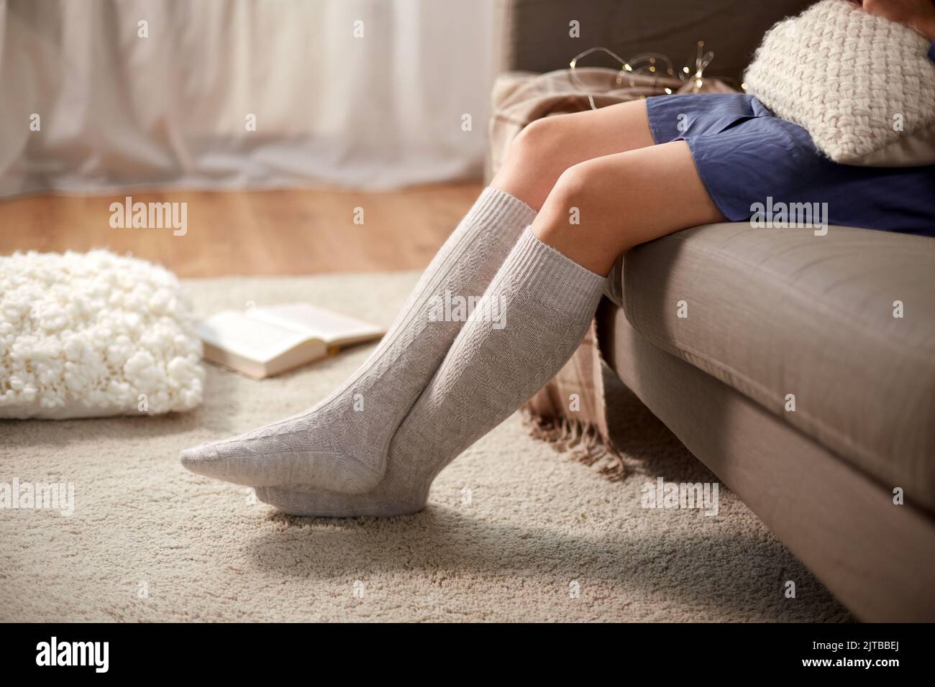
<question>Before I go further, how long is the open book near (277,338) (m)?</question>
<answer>Around 0.30 m long.</answer>
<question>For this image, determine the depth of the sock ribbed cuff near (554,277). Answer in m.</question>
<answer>Approximately 1.57 m.</answer>
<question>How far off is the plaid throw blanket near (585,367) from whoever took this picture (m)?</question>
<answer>Looks like 1.94 m.</answer>
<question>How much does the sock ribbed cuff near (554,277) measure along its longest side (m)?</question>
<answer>I'd guess 0.12 m.</answer>
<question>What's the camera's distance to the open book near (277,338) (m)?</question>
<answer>I'd estimate 2.25 m.</answer>
